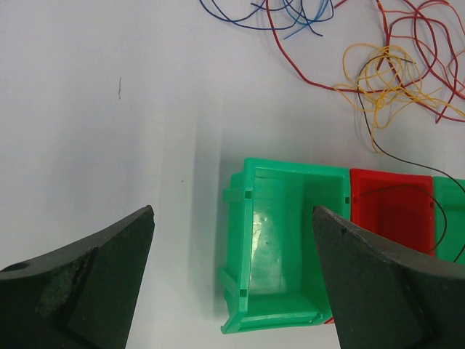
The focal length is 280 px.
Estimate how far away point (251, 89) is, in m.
0.361
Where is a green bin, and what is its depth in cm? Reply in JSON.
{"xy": [272, 280], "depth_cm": 34.6}
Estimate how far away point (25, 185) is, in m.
0.277
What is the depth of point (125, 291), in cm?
11.1
